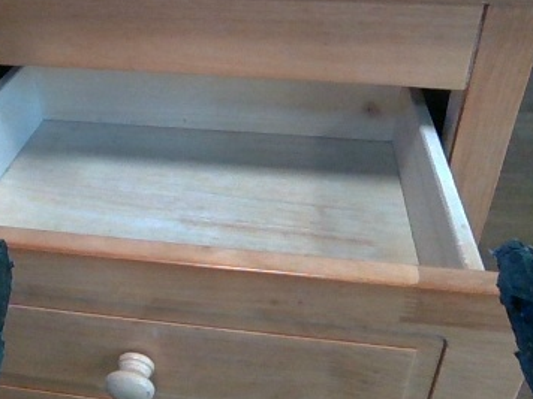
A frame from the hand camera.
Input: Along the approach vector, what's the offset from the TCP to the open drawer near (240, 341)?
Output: About 0.121 m
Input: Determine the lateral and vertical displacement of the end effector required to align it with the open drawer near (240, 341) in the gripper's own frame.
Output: Right: 0.013 m, down: 0.167 m
